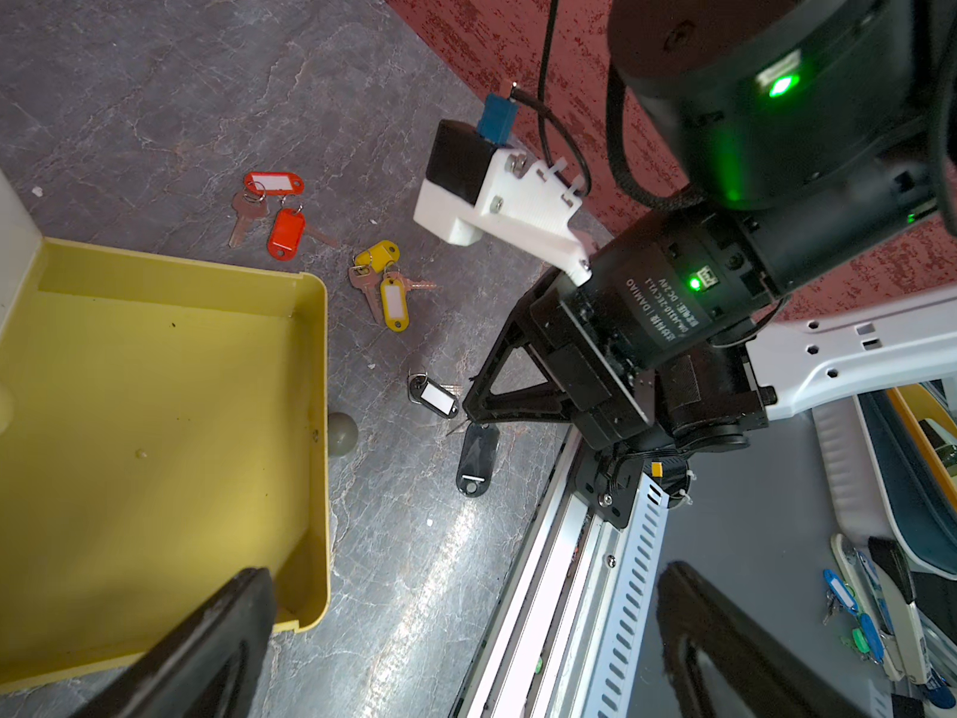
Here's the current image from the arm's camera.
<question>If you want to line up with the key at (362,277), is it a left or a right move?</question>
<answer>Left.</answer>
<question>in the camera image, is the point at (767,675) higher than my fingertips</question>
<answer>No.</answer>
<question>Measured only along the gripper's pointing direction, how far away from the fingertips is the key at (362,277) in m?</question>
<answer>About 0.289 m.</answer>
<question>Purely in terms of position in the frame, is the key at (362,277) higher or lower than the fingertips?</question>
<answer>Higher.</answer>
